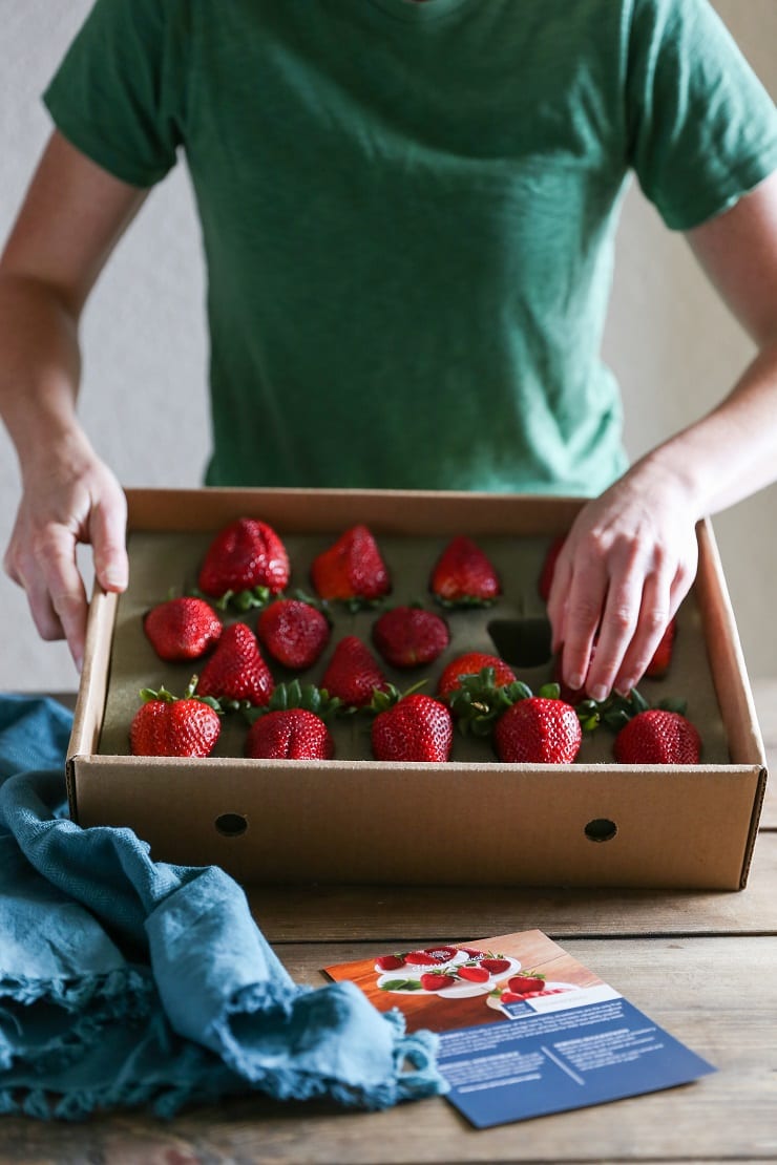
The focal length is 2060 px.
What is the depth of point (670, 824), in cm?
106.2
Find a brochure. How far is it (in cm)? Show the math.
Pixel: (523, 1025)
Edges: (323, 970), (712, 1071)
Size in the image = √((712 − 323)² + (1071 − 970)²) = 402 px
Physical size ≈ 18.8 cm
Distance = focal length × physical size / size in the image = 2060 × 18.8 / 402 = 96.3 cm
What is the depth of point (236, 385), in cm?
147.4
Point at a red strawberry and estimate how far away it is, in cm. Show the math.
Pixel: (245, 559)
Edges: (200, 572), (285, 548)
Size in the image = √((285 − 200)² + (572 − 548)²) = 88 px
Physical size ≈ 5.4 cm
Distance = focal length × physical size / size in the image = 2060 × 5.4 / 88 = 126.4 cm
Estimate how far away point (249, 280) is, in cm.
139.5
